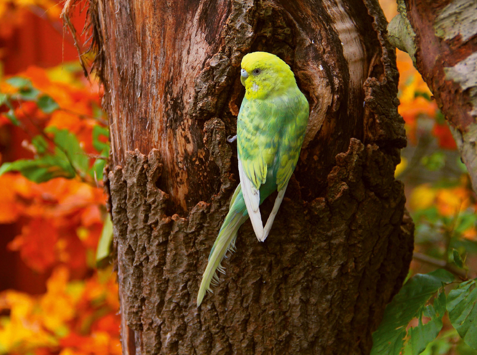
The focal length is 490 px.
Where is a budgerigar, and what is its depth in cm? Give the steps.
Position in the image: (262, 149)
Edges: (198, 304), (283, 61)
Size in pixels = √((283 − 198)² + (304 − 61)²) = 257 px
Actual size ≈ 19.0 cm
Depth = focal length × actual size ÷ size in pixels = 490 × 19.0 ÷ 257 = 36.2 cm
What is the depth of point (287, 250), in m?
0.394
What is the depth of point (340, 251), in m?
0.400
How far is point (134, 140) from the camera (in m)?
0.413
